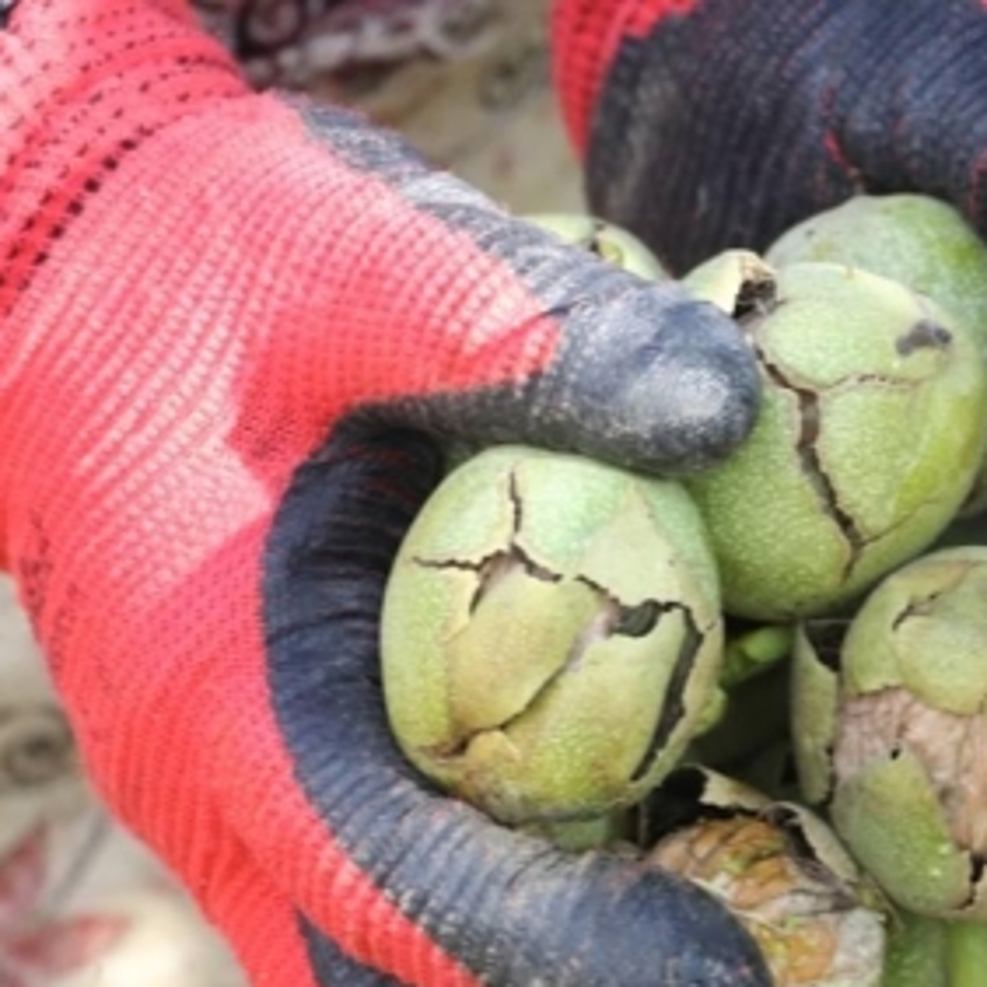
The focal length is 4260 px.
Operator: Is the green walnut seen at (551, 635) small enough across to fit a 17 millimetres opening? Return a boolean.
Robot: False
Operator: From this vantage point, how far off is the green walnut seen at (551, 635)? Roughly is fine.
Robot: I'd say 532 millimetres.
Operator: what is distance between the cracked walnut husk seen at (971, 736) and the green walnut seen at (551, 635)
Roughly is fine.
Robot: Somewhere around 61 millimetres.
